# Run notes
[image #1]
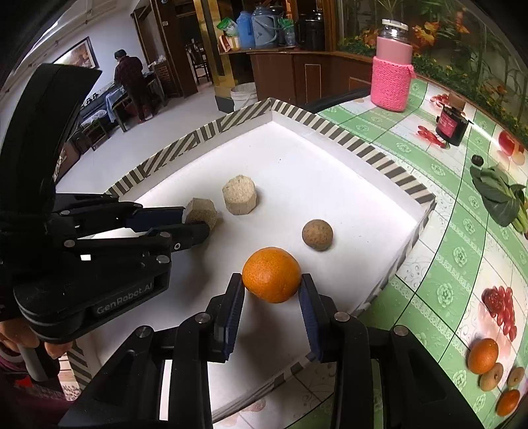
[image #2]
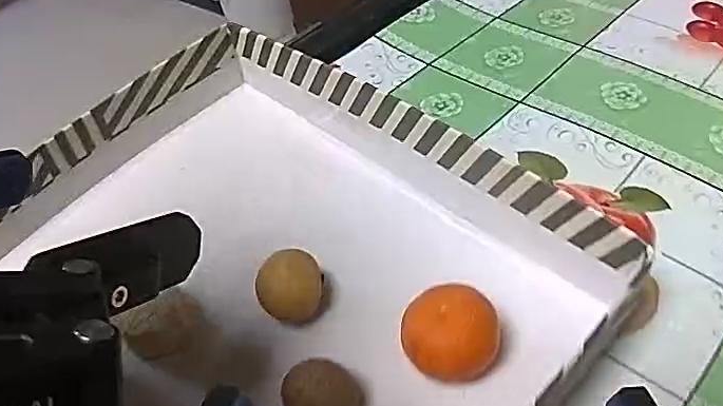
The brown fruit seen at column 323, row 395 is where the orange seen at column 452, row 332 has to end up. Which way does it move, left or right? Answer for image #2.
left
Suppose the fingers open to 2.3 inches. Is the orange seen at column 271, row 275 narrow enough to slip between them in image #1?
yes
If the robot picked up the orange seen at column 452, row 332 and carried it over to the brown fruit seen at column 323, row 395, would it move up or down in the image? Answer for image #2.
down
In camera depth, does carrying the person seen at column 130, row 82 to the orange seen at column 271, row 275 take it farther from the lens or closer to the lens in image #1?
closer
